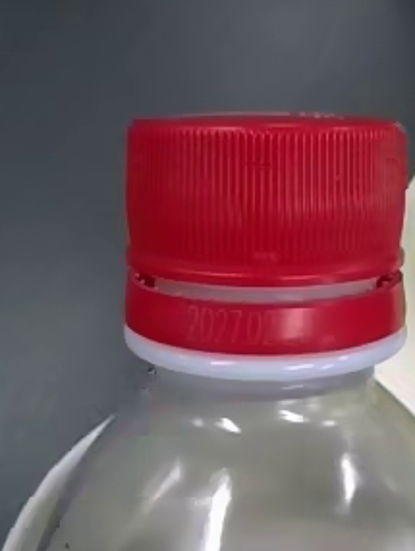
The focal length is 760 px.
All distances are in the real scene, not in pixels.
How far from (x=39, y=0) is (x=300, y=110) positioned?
0.555 meters

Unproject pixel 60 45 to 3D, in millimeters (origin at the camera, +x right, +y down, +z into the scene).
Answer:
(-276, -433, 1542)

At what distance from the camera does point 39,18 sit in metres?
1.564

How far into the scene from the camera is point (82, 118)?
1.486 m

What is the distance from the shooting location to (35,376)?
132.0 centimetres

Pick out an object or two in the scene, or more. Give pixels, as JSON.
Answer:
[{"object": "plastic bottle", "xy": [265, 530]}]

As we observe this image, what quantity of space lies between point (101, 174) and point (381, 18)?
62.4 centimetres

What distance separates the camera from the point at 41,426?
4.231 feet

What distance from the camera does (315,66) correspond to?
149.6 cm

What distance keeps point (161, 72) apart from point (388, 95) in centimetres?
43.4

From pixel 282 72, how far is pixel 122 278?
50.4cm

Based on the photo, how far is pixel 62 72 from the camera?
59.91 inches

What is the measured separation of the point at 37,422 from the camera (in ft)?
4.238

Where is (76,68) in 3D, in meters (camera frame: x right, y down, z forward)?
(-0.245, -0.387, 1.523)

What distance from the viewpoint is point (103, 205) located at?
1.425 meters
